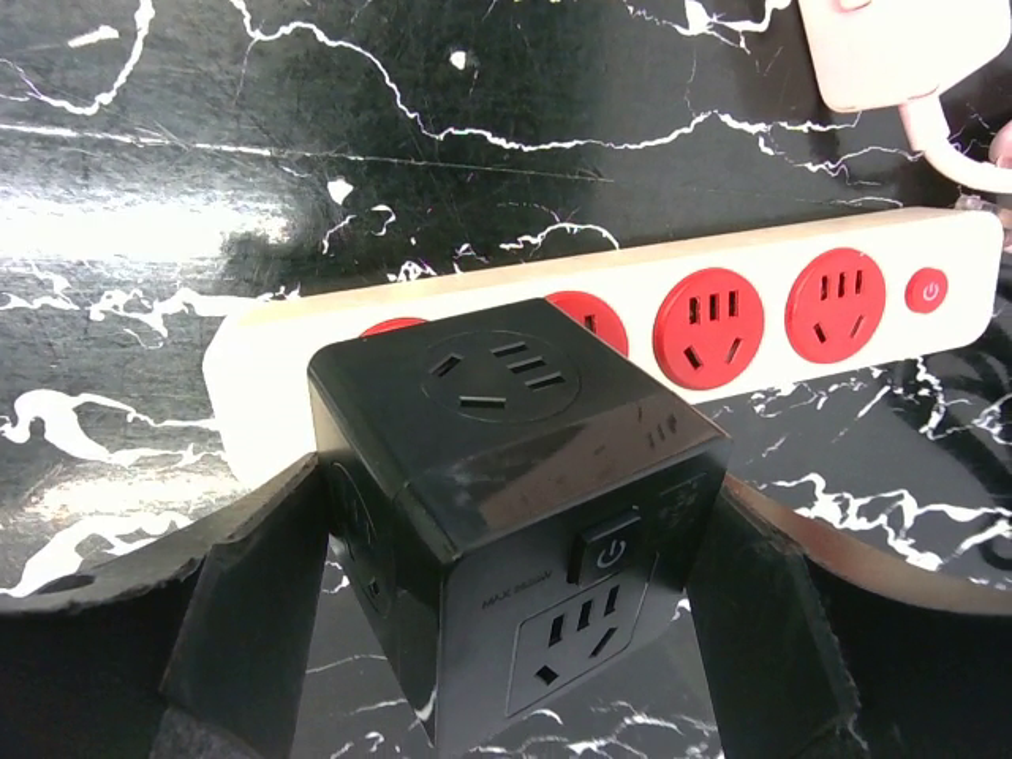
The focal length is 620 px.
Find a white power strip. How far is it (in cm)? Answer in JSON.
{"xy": [258, 356], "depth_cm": 15.1}
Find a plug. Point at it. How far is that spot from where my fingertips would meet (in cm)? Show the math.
Where the fingertips would meet: pixel (504, 467), depth ~ 14.9 cm
Plug: pixel (525, 486), depth ~ 9.3 cm
Forward = object depth - fingertip depth = 9.3 - 14.9 = -5.6 cm
Right of the fingertips ~ 0.4 cm
Down from the fingertips ~ -0.4 cm
Total distance = sqrt(forward**2 + right**2 + down**2) = sqrt((-5.6)**2 + 0.4**2 + (-0.4)**2) = 5.6 cm
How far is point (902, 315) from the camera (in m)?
0.201
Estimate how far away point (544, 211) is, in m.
0.189
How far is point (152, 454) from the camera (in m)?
0.180
